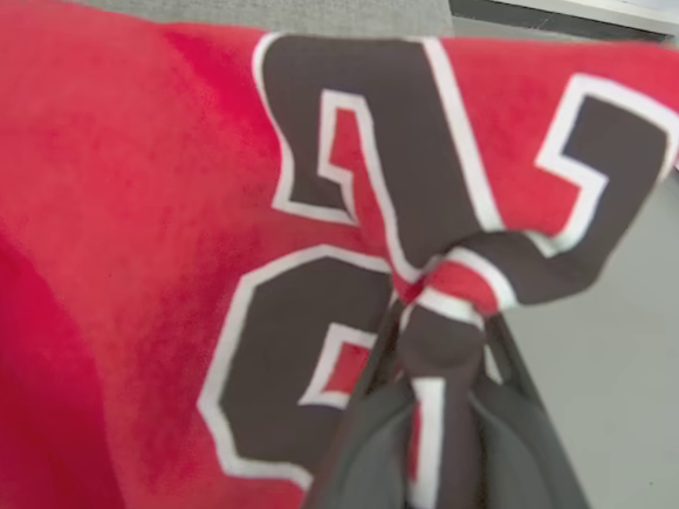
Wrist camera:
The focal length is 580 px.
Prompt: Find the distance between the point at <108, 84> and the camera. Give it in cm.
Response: About 14.3 cm.

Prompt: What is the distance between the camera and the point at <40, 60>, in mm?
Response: About 142 mm.

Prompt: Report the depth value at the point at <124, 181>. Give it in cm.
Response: About 14.2 cm.

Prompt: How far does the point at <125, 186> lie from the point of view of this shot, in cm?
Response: About 14.2 cm.

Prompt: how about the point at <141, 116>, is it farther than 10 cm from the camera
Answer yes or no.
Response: Yes.

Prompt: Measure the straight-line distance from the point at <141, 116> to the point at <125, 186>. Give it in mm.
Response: About 17 mm.

